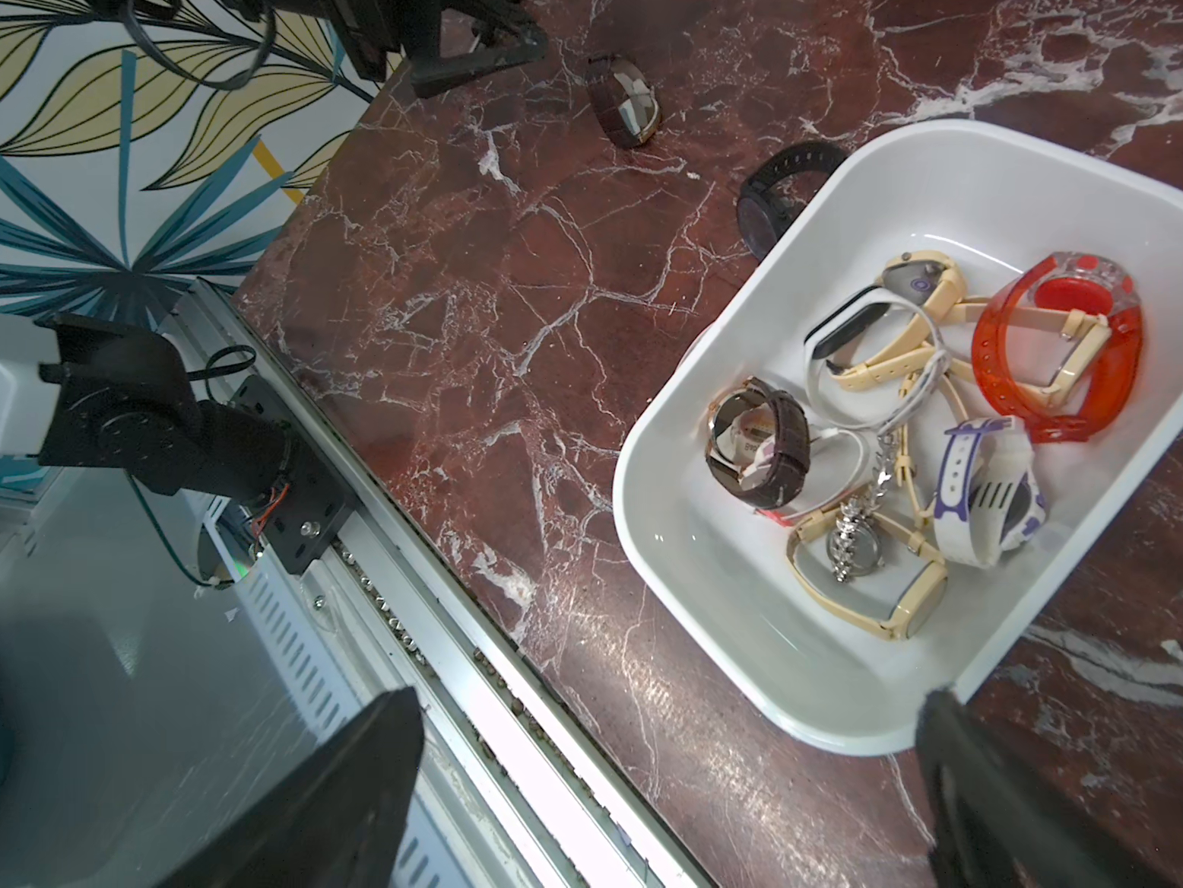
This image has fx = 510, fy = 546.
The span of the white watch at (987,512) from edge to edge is 4.5 centimetres.
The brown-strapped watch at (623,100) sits 35.8 centimetres from the camera.
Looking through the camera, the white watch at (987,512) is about 22.3 centimetres away.
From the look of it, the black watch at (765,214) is 28.5 centimetres from the camera.
